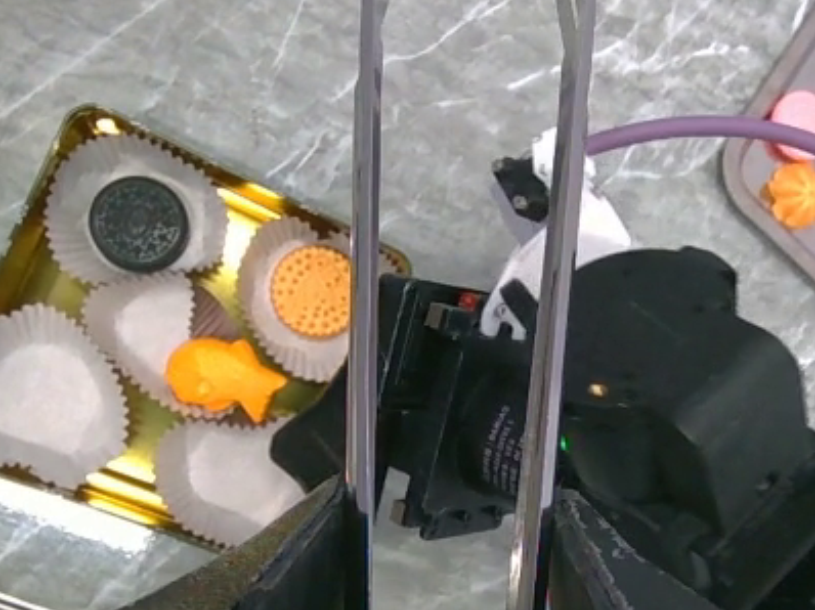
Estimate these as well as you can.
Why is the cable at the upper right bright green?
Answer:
It's purple, not green.
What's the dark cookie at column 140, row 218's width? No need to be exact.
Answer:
5 centimeters.
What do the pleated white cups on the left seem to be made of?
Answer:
Paper
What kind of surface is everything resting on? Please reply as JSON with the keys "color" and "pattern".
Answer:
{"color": "grey", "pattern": "marble-like with white veins"}
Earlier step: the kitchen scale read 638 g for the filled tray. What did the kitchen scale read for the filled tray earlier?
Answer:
638 g
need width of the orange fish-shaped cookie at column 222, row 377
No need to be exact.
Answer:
4 centimeters.
